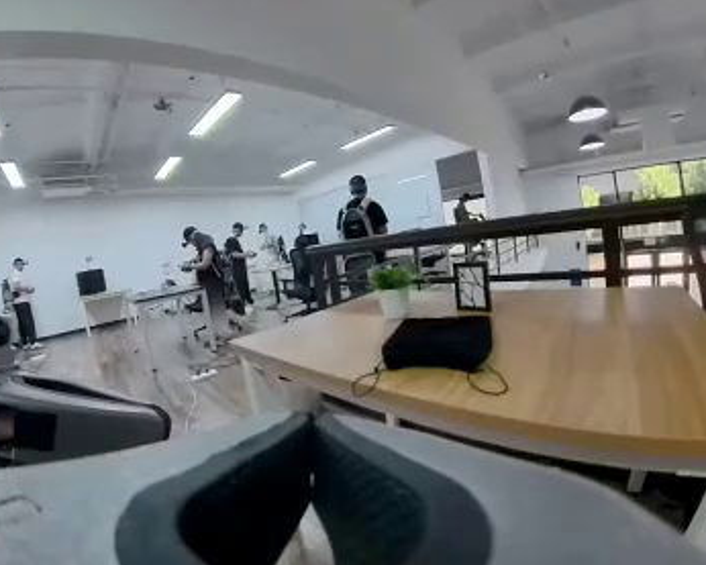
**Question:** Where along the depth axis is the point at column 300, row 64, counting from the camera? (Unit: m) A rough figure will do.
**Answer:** I'd estimate 1.8 m.

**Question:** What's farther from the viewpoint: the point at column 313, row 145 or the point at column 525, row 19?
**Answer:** The farther one is the point at column 313, row 145.

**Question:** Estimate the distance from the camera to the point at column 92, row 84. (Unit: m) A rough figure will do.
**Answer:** Roughly 2.4 m from the viewpoint.

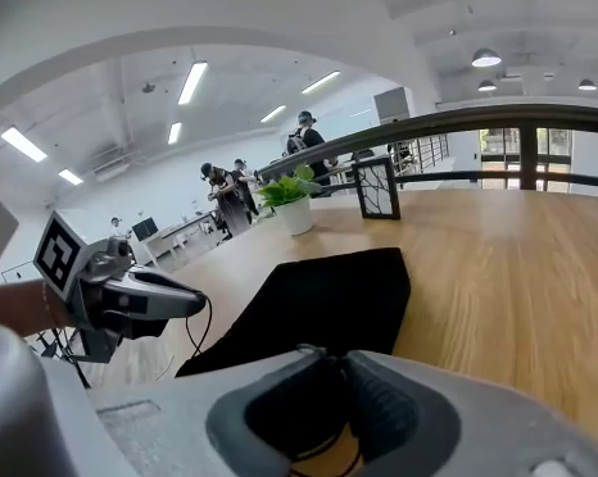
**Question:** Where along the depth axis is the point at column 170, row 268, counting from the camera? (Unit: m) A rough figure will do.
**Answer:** I'd estimate 4.0 m.

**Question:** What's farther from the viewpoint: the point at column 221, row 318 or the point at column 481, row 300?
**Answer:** The farther one is the point at column 221, row 318.

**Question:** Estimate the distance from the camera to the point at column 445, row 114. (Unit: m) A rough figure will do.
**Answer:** Roughly 0.5 m from the viewpoint.

